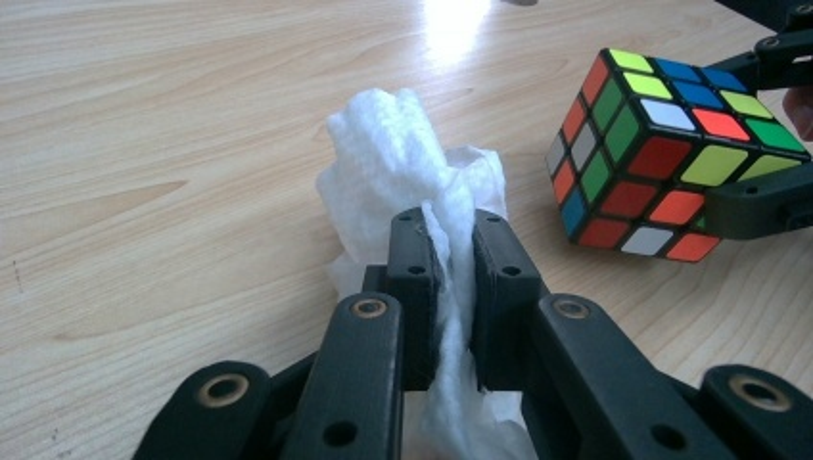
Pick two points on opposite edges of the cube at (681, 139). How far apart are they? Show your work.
Real size: about 7.3 cm
Endpoints: (659, 255), (696, 67)
Size in pixels = sqrt((696 - 659)^2 + (255 - 67)^2) = 192 px
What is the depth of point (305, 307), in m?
0.155
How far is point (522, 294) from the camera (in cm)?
7.6
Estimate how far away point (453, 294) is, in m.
0.088
